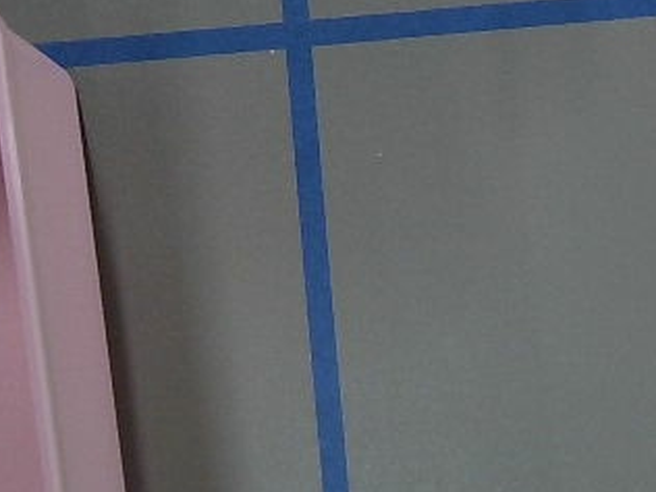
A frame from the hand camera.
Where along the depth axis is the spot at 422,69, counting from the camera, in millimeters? About 366 millimeters from the camera.
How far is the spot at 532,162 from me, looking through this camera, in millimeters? About 368 millimeters from the camera.
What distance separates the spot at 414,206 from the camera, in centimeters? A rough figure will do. About 37 centimeters.
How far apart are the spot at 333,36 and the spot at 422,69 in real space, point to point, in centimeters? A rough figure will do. Close to 4 centimeters.
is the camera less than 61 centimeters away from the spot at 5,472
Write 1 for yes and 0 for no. 1
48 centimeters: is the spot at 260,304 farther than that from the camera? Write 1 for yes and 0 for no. 0
